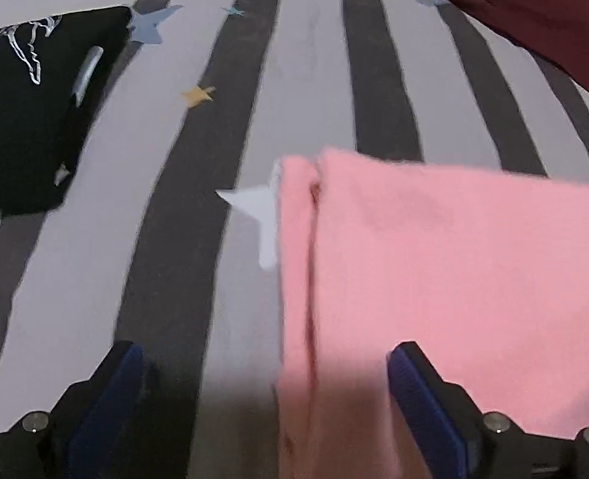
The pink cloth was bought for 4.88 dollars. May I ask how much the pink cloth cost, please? 4.88 dollars
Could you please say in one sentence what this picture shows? A folded pink cloth lies on a grey striped fabric with star shapes, with two dark gripper fingers reaching in from the bottom of the view.
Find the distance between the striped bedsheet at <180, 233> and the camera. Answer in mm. 168 mm
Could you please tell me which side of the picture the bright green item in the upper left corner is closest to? The item in the upper left corner is actually black, not green, and it is closest to the left side.
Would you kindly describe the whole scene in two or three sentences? A surface covered in light and dark grey striped fabric, decorated with stars, fills most of the view. A folded pink cloth lies on the right, with a black cloth-like item at the upper left and a dark reddish one at the upper right corner. Two dark gripper fingers are visible along the bottom edge.
